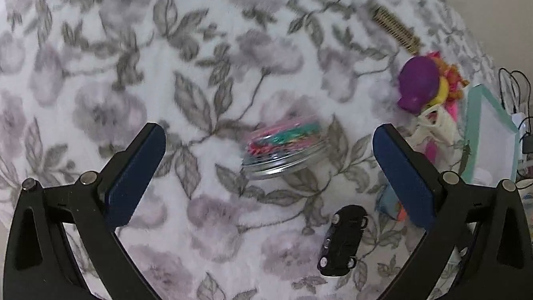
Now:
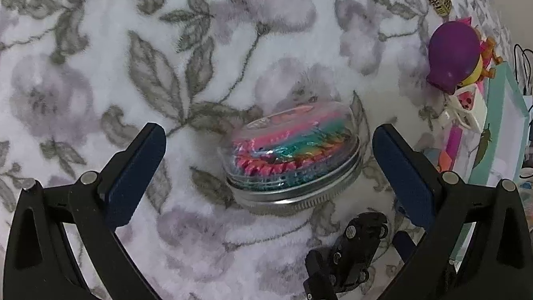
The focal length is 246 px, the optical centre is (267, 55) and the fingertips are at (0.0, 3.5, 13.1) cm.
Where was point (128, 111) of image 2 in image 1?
[173, 124]
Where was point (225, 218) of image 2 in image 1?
[239, 204]
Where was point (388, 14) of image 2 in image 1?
[361, 57]
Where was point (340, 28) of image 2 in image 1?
[321, 70]
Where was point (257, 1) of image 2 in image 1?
[261, 53]
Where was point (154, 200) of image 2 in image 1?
[186, 188]
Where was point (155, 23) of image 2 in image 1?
[192, 67]
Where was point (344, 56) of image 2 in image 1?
[324, 89]
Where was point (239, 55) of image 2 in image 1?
[250, 89]
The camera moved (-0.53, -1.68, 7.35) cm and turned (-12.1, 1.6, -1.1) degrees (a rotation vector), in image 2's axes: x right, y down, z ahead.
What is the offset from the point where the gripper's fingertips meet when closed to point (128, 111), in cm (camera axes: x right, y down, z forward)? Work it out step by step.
Same point in image 1: (173, 124)
Lens distortion: large, but it mostly cancels out here
With the camera's turn undone = (173, 124) rotated by (12.1, -1.6, 1.1) degrees = (168, 69)
Shift in y = 69 - 111 = -42 px
Pixels from centre = 69 - 55 = 14 px
Depth = (focal length × move down - pixels from centre × move ahead) / shift = (246 × (-1.68) - 14 × 7.35) / (-42) = (-413.28 - 102.9) / (-42) = -516.18 / (-42) = 12.3 cm
Right of the camera ≈ -8.0 cm
Down from the camera ≈ 3.2 cm
From the fingertips = (right, down, depth) - fingertips = (-8.0, 3.2, 12.3) - (0.0, 3.5, 13.1) = (-8.0, -0.3, -0.8) cm
Would the fingertips close on that exact spot? no
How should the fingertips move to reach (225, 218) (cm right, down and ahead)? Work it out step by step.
Same point in image 1: (239, 204)
Lens distortion: large, but it mostly cancels out here
With the camera's turn undone = (239, 204) rotated by (12.1, -1.6, 1.1) degrees = (233, 140)
Shift in y = 140 - 218 = -78 px
Pixels from centre = 140 - 55 = 85 px
Depth = (focal length × move down - pixels from centre × move ahead) / shift = (246 × (-1.68) - 85 × 7.35) / (-78) = (-413.28 - 624.75) / (-78) = -1038.03 / (-78) = 13.3 cm
Right of the camera ≈ -2.7 cm
Down from the camera ≈ 10.6 cm
From the fingertips = (right, down, depth) - fingertips = (-2.7, 10.6, 13.3) - (0.0, 3.5, 13.1) = (-2.7, 7.1, 0.2) cm
Would the fingertips close on that exact spot? no
